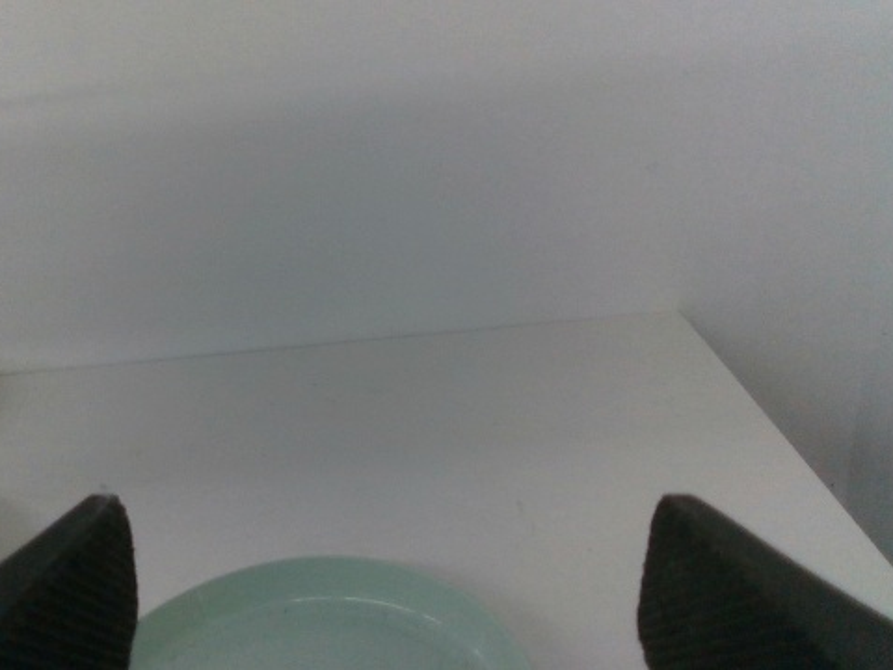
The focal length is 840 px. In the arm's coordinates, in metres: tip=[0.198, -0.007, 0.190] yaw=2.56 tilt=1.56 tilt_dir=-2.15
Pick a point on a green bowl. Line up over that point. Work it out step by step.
Green bowl: pixel (328, 624)
Where the gripper would land: below the image
Gap right in the image ≈ -0.036 m
Gap up in the image ≈ 0.206 m
Image right, in the arm's axes = (cos(yaw), sin(yaw)) = (cos(2.56), sin(2.56)) = (-0.836, 0.549)
Image up, in the arm's axes = (-sin(yaw), cos(yaw)) = (-0.549, -0.836)
Move = gap right * image right + gap up * image up = -0.036 * (-0.836, 0.549) + 0.206 * (-0.549, -0.836) = (-0.083, -0.192) m
Goal = tip + move = (0.198, -0.007) + (-0.083, -0.192) = (0.115, -0.199) m
Length of the move = sqrt((-0.083)^2 + (-0.192)^2) = 0.209 m
Lined up already (within 0.02 m)? 0.209 >= 0.02, so no
